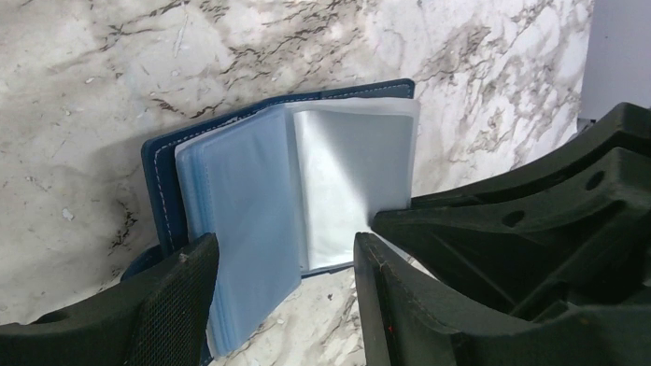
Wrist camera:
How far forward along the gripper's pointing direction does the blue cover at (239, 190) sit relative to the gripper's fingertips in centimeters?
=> 2.3 cm
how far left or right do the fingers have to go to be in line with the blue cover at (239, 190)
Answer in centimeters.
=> left: 1.9 cm
